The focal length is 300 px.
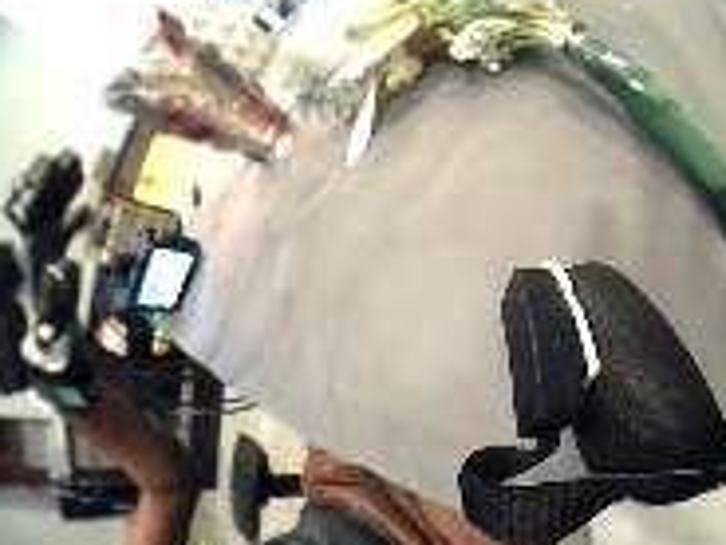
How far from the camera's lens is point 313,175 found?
34.3 centimetres

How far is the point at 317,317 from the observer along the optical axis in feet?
0.895

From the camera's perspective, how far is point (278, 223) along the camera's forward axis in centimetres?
36.1

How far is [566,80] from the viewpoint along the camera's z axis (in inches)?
7.27

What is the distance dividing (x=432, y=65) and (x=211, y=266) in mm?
403

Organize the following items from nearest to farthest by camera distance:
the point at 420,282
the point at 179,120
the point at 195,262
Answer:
1. the point at 420,282
2. the point at 179,120
3. the point at 195,262

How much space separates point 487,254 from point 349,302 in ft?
0.392

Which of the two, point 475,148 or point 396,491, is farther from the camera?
point 396,491

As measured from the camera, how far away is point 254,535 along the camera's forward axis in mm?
442

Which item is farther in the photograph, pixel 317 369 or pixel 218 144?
pixel 218 144

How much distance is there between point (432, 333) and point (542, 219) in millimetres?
105

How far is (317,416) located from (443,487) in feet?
0.398

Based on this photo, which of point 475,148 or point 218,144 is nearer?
point 475,148

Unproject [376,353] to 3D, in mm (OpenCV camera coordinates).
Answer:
(10, 61, 223)

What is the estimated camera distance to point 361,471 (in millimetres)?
361

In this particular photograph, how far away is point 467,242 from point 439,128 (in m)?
0.115

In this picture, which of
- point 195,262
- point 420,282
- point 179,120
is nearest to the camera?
point 420,282

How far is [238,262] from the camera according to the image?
0.398m

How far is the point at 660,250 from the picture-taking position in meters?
0.121

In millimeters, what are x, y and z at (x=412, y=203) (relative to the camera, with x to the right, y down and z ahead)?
(39, -57, 243)

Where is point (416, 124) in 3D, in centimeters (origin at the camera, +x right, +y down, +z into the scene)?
(4.6, -13.9, 26.8)

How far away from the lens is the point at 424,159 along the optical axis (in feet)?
0.818

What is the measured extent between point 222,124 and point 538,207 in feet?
1.139
